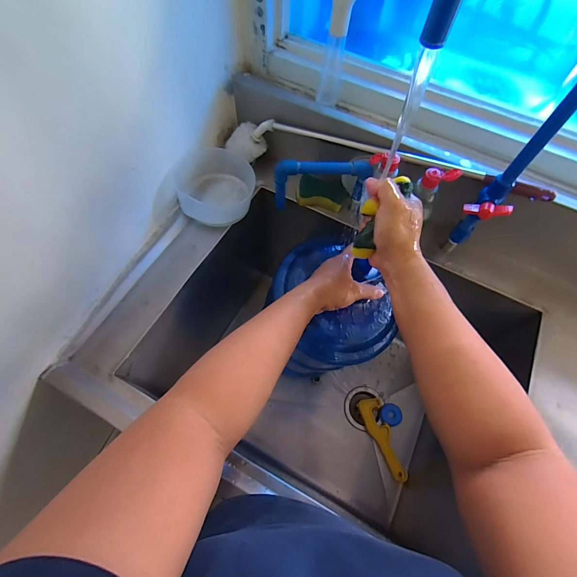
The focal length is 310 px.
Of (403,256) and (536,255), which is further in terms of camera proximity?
(536,255)

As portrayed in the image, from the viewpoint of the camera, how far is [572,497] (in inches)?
8.49

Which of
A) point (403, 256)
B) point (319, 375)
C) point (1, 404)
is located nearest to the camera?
point (403, 256)

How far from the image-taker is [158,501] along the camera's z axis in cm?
18.6

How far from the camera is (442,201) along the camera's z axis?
632 millimetres

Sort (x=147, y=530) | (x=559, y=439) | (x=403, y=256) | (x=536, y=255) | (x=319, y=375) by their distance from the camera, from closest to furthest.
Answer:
1. (x=147, y=530)
2. (x=403, y=256)
3. (x=559, y=439)
4. (x=536, y=255)
5. (x=319, y=375)

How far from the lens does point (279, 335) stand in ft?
1.115

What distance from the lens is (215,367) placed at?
277 millimetres

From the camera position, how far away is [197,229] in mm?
633

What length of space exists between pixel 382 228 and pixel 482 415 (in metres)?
0.208

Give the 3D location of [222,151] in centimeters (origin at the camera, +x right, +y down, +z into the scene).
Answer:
(-13.8, -28.8, 65.4)

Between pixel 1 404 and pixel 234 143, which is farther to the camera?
pixel 234 143

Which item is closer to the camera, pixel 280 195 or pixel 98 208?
pixel 98 208

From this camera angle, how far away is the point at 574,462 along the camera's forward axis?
473mm

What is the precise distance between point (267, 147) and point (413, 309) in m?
0.509

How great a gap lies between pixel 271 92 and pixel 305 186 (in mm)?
188

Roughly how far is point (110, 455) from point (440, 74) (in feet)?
2.863

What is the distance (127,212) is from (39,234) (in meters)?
0.145

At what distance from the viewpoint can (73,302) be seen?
0.483 meters

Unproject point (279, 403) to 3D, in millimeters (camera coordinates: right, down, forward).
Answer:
(-28, 337, 914)

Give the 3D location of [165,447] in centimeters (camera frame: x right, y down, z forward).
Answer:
(-8.5, 11.0, 21.6)

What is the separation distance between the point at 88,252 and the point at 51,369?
18.7 cm

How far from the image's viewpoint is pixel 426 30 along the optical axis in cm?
23.7
